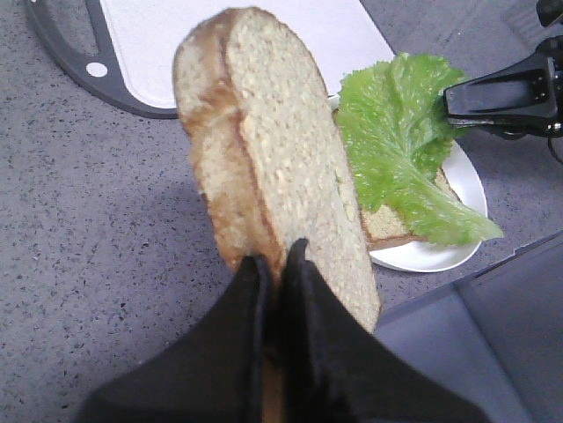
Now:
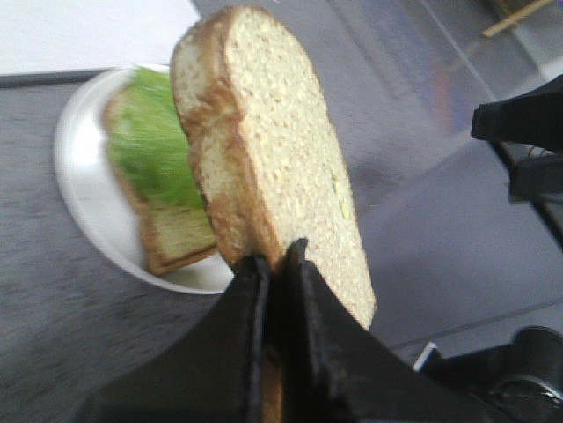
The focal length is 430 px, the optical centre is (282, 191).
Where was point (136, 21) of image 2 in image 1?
[347, 60]
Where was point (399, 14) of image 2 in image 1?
out of view
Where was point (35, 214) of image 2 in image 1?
hidden
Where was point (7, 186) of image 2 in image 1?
hidden
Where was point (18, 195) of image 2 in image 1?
hidden
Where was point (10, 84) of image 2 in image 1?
hidden
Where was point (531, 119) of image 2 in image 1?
out of view
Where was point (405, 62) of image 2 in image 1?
out of view
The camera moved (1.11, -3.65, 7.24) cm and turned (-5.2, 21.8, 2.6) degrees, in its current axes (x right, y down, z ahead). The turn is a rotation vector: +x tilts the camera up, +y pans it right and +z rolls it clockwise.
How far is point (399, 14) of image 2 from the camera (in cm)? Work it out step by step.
Same point in image 1: out of view, so can't triangulate
Depth ≈ 80.7 cm
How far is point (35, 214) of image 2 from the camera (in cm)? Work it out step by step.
Same point in image 1: hidden, so can't triangulate
Depth ≈ 25.0 cm
